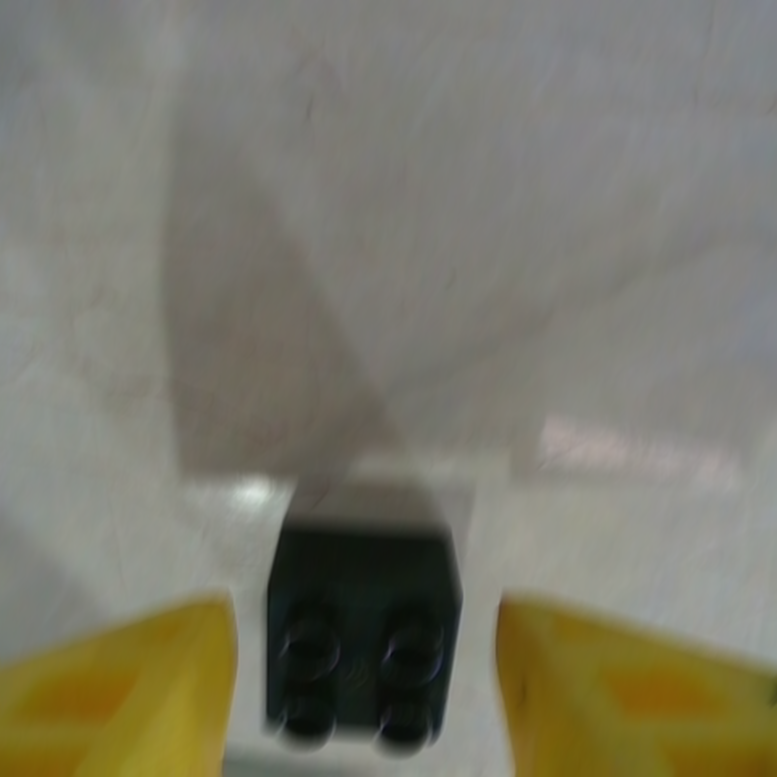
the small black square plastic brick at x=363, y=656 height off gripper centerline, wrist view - down by 1.1 cm
